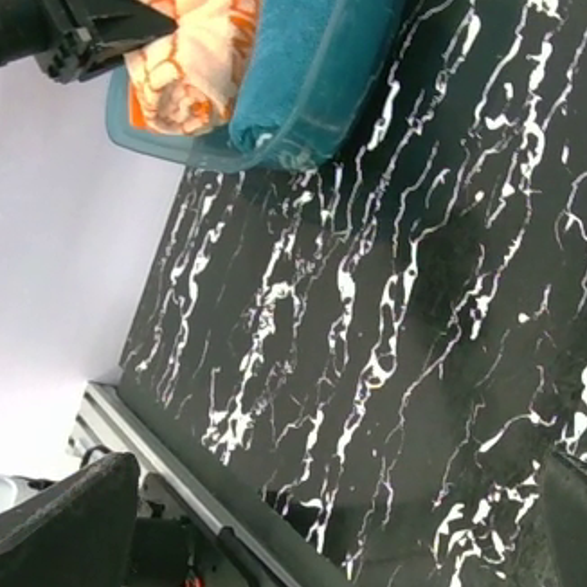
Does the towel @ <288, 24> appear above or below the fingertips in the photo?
Above.
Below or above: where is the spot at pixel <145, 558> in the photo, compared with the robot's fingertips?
Below.
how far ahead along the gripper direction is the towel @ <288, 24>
42.2 centimetres.
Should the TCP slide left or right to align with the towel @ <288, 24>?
Left.
